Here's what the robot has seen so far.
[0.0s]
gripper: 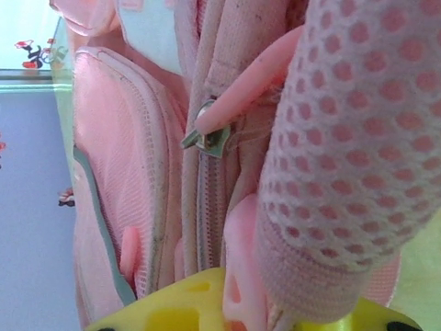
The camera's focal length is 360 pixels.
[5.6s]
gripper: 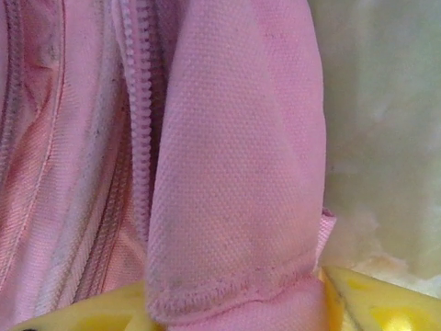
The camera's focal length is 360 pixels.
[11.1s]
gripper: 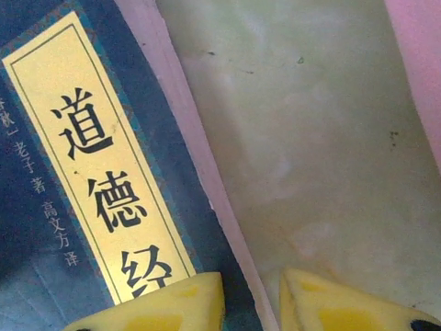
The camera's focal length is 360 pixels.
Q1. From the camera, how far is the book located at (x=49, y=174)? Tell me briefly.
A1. 10.4 centimeters.

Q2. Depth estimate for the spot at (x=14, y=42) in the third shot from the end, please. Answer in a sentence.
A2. The camera is 58.4 centimeters from the spot at (x=14, y=42) in the third shot from the end.

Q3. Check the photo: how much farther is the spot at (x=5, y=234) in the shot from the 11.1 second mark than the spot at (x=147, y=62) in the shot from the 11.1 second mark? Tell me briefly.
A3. Roughly 3.2 centimeters farther from the camera.

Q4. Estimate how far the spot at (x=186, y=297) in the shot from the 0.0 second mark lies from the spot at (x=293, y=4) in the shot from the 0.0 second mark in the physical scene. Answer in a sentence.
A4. They're about 6.9 centimeters apart.

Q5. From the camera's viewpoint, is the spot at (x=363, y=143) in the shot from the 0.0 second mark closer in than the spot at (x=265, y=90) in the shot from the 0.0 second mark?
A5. Yes

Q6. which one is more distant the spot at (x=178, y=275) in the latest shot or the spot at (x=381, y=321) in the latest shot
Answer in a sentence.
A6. I'd go with the spot at (x=178, y=275) in the latest shot.

